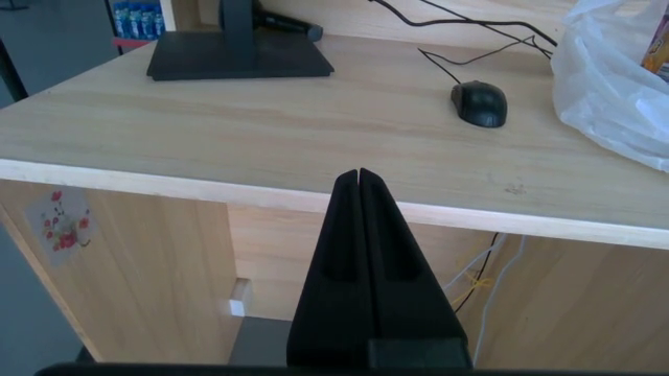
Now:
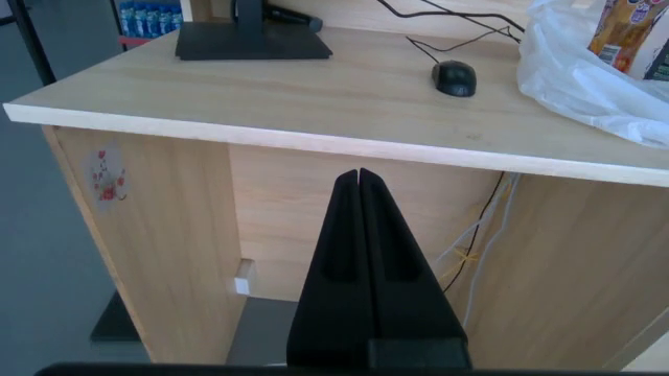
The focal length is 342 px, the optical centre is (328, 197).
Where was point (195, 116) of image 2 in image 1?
[161, 161]
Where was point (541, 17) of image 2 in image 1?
[581, 27]
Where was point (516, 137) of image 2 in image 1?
[564, 186]
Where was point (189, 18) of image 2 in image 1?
[172, 27]
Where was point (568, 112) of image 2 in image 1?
[622, 149]
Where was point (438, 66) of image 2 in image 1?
[460, 88]
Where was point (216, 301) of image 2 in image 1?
[208, 329]
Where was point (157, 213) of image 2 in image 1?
[132, 252]
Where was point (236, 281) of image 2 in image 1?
[231, 303]
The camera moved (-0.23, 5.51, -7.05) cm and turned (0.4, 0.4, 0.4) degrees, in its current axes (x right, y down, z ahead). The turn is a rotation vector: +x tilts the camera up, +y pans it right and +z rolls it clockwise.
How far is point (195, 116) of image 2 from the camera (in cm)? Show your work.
In image 1: (161, 161)
Lens distortion: small
With the camera's turn undone = (161, 161) rotated by (-0.4, -0.4, -0.4) degrees = (158, 164)
Parallax in y = 164 - 116 = 48 px
Pixels from centre = 164 - 197 = -33 px
Depth = (focal length * move down - pixels from centre * move ahead) / parallax = (342 * 5.51 - (-33) * (-7.05)) / 48 = (1884.42 - 232.65) / 48 = 1651.77 / 48 = 34.4 cm
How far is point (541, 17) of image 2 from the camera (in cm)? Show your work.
In image 1: (581, 27)
Lens distortion: too large to triangulate
Estimated depth: about 46.0 cm
